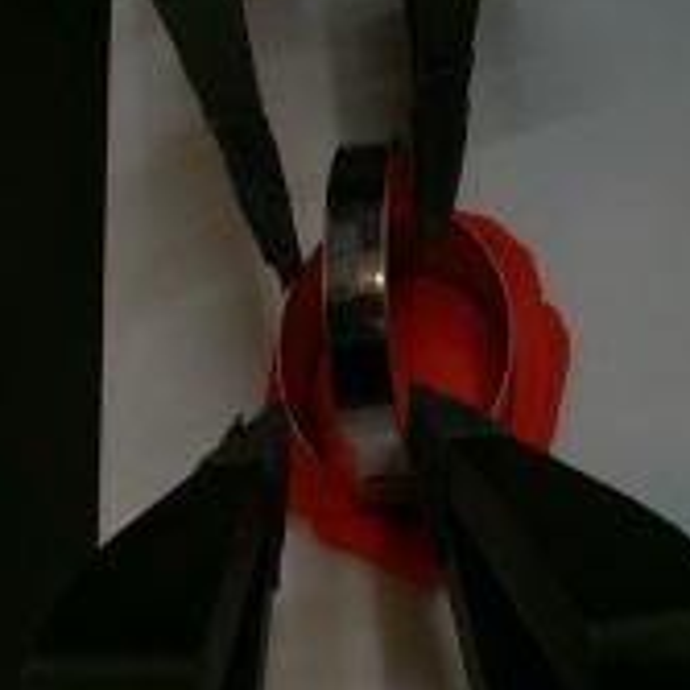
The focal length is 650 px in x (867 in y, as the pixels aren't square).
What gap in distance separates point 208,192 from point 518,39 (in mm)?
103

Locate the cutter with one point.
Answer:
(373, 258)

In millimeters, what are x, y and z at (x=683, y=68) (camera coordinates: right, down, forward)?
(94, -58, 185)

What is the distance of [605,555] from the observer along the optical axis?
0.084 m

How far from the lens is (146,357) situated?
0.197 metres

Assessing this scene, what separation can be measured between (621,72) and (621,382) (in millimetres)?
72

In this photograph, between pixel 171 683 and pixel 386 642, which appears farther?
pixel 386 642

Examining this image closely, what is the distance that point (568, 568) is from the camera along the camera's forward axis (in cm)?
8.2

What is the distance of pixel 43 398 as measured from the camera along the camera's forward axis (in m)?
0.202

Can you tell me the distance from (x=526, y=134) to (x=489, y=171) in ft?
0.044

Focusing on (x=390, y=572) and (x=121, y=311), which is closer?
(x=390, y=572)

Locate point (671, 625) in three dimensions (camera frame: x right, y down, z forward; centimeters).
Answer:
(3.6, 2.3, 7.3)

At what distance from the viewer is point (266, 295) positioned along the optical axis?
0.635ft

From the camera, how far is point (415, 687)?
0.150m

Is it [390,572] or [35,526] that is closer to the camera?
[390,572]

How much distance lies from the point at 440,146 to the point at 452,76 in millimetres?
12

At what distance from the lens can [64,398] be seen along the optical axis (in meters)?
0.200

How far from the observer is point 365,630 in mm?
157
